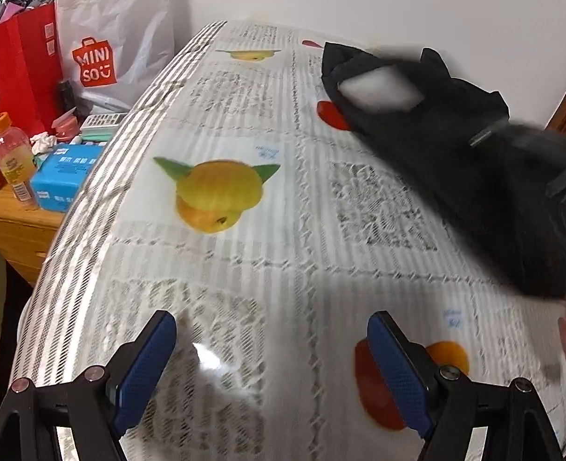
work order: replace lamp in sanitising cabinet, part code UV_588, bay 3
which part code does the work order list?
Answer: the part code listed is UV_588.
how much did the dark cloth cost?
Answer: i can't tell what it cost from a photo.
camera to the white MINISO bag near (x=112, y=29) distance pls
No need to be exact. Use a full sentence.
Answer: The camera is separated from the white MINISO bag near (x=112, y=29) by 32 centimeters.
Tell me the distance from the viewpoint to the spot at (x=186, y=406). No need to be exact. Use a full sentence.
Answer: Relative to the camera, the spot at (x=186, y=406) sits at a depth of 10 centimeters.
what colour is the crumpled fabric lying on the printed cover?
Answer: it's black.
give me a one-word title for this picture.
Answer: gripper
